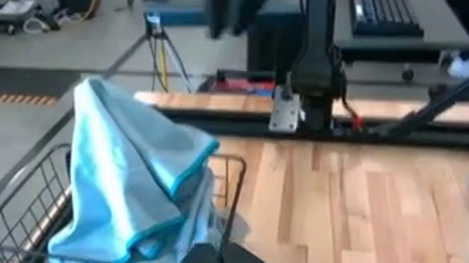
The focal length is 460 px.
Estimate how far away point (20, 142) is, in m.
2.754
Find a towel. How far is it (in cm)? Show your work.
Pixel: (140, 173)
Endpoints: (71, 184), (212, 208)
Size in the image = √((212 - 71)² + (208 - 184)²) = 143 px
Physical size ≈ 16.8 cm
Distance = focal length × physical size / size in the image = 460 × 16.8 / 143 = 54.0 cm
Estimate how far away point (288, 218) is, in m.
0.690
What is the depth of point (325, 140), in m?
0.852
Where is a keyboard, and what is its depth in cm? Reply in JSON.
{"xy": [384, 17], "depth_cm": 110.9}
